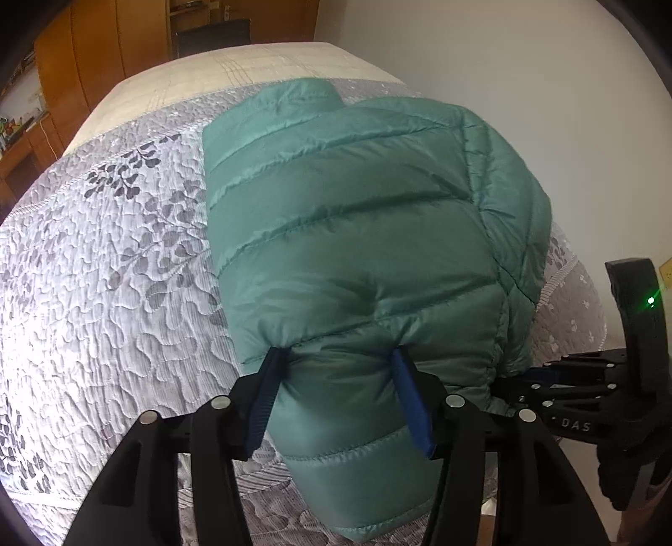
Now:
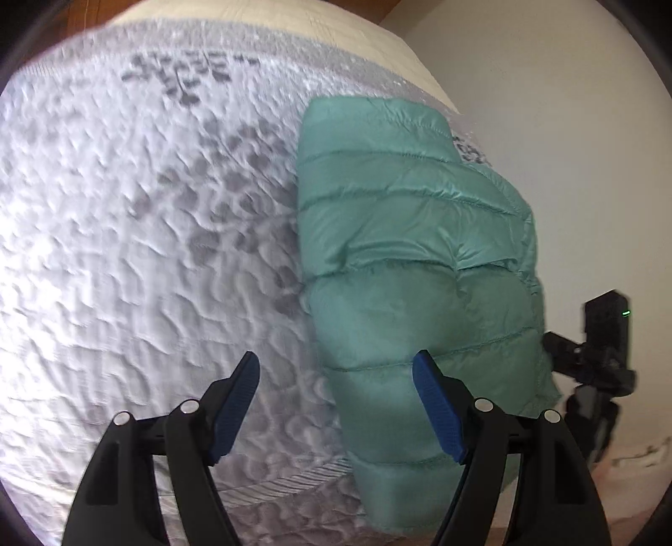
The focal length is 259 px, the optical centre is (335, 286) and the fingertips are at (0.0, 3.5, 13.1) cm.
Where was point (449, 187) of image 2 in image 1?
[311, 141]
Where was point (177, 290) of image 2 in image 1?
[143, 330]
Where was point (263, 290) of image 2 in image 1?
[201, 311]
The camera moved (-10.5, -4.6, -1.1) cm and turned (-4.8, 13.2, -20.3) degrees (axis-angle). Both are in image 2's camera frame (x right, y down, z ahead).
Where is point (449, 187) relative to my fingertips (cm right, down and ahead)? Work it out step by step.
Match in image 1: (311, 141)
Lens distortion: too large to triangulate
Estimated depth ≈ 16.2 cm
Right of the camera ≈ 8.1 cm
Down from the camera ≈ -7.1 cm
Offset = (right, down, depth) − fingertips = (8.1, -7.1, 16.2) − (0.0, 3.5, 13.1) = (8.1, -10.6, 3.1) cm
Would closing now pinch that exact spot? no
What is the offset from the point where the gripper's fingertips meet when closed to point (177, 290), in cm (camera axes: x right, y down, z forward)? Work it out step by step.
Match in image 1: (143, 330)
Lens distortion: too large to triangulate
Estimated depth ≈ 15.0 cm
Right of the camera ≈ -10.7 cm
Down from the camera ≈ 0.3 cm
Offset = (right, down, depth) − fingertips = (-10.7, 0.3, 15.0) − (0.0, 3.5, 13.1) = (-10.7, -3.2, 1.9) cm
Would closing now pinch that exact spot? no
